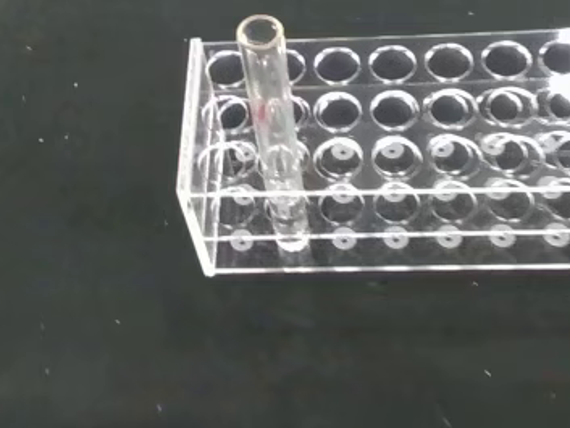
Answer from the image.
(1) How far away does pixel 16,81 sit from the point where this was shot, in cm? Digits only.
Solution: 52.2
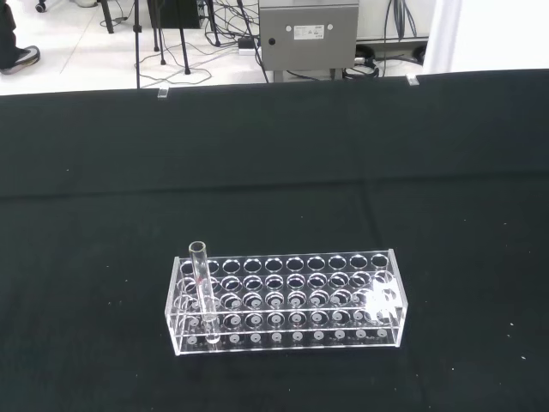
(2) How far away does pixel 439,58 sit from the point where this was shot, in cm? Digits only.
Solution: 188.1
